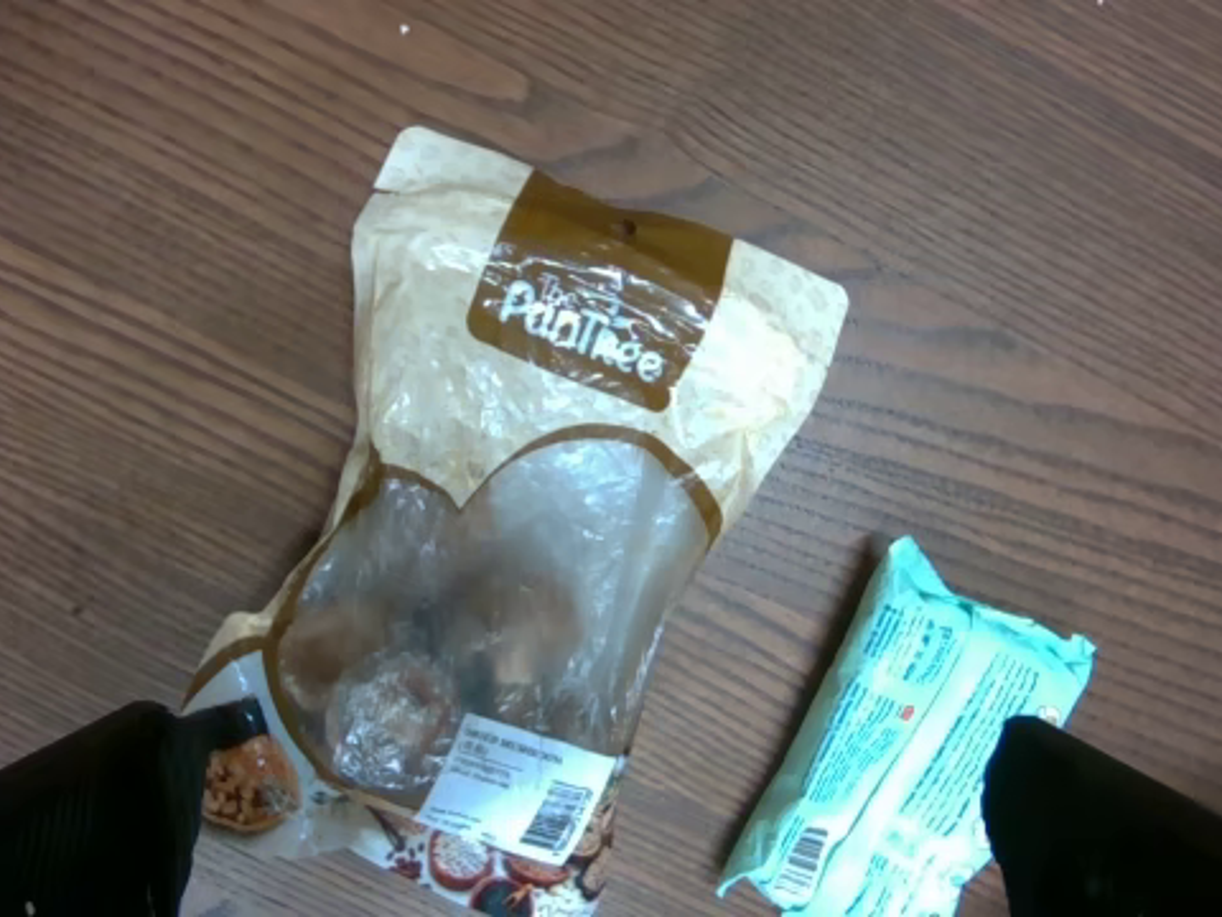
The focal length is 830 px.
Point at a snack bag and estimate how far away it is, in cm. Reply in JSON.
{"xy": [596, 345], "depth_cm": 25.3}
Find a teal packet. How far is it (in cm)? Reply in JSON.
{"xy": [864, 844], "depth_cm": 26.3}
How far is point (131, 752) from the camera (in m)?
0.086
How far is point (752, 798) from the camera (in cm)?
27.9
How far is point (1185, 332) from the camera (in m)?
0.289
